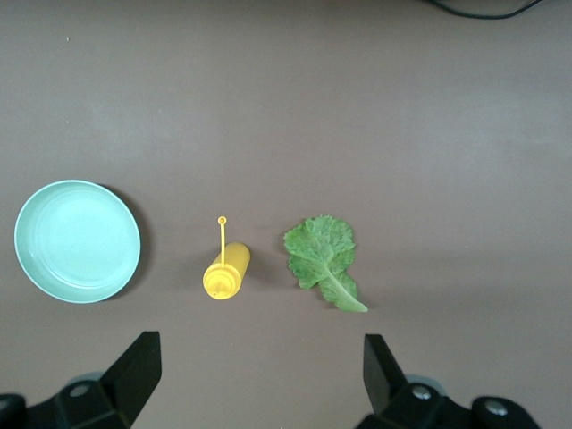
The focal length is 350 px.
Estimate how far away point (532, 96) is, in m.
0.54
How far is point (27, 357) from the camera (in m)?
0.59
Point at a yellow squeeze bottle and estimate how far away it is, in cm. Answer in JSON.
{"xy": [225, 273], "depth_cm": 42.1}
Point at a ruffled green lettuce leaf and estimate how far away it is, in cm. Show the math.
Pixel: (322, 257)
Edge pixels: (314, 217), (330, 303)
Size in pixels = √((330 - 314)² + (303 - 217)²) = 87 px
Actual size ≈ 14.1 cm
Distance from the camera = focal length × actual size / size in pixels = 350 × 14.1 / 87 = 56.7 cm
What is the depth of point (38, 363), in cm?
59.1
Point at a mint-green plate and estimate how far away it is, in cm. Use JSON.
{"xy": [77, 239], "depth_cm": 56.2}
